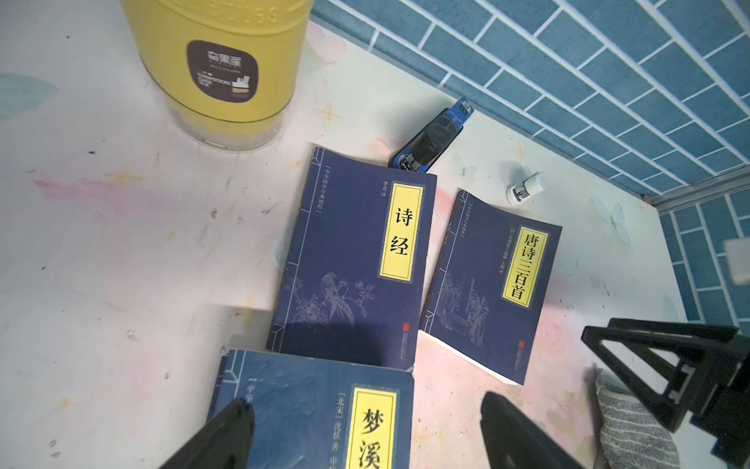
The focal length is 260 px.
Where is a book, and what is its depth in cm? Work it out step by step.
Position in the image: (488, 289)
Opposite edges: (468, 360), (512, 213)
Apparent size = √((512 − 468)² + (360 − 213)²) = 153 px
Actual size ≈ 18.1 cm
Distance = focal length × actual size / apparent size = 260 × 18.1 / 153 = 30.8 cm
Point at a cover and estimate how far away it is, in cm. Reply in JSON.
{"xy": [332, 411], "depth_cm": 17.6}
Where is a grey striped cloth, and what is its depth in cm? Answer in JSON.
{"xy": [636, 442], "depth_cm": 30.6}
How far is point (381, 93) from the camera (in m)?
0.33
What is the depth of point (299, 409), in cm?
17.2
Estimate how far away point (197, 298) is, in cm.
20.1
